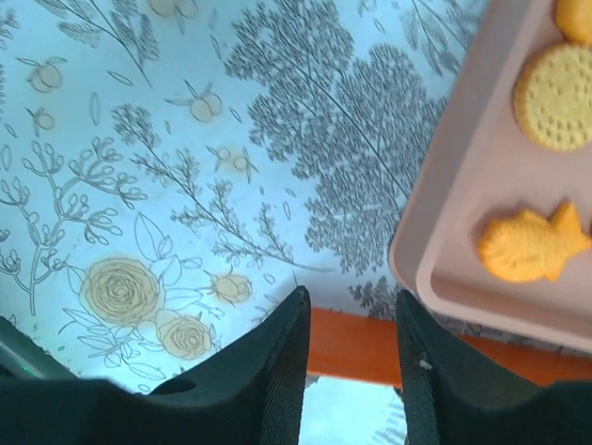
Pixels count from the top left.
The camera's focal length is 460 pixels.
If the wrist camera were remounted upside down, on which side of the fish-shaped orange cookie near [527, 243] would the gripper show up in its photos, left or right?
Right

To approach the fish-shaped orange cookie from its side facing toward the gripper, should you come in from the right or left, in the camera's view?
Left

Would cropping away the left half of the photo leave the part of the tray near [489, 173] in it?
Yes

